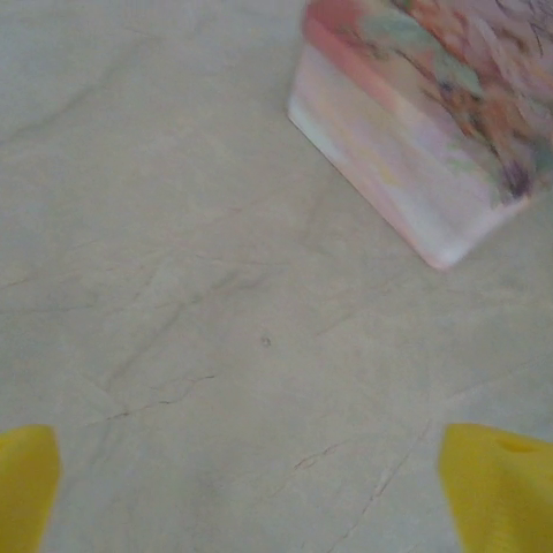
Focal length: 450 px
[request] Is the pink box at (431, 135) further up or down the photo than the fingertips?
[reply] Up.
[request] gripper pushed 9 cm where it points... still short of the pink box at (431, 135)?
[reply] Yes.
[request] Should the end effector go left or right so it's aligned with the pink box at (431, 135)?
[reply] Right.
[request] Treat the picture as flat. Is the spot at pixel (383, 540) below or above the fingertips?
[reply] Below.
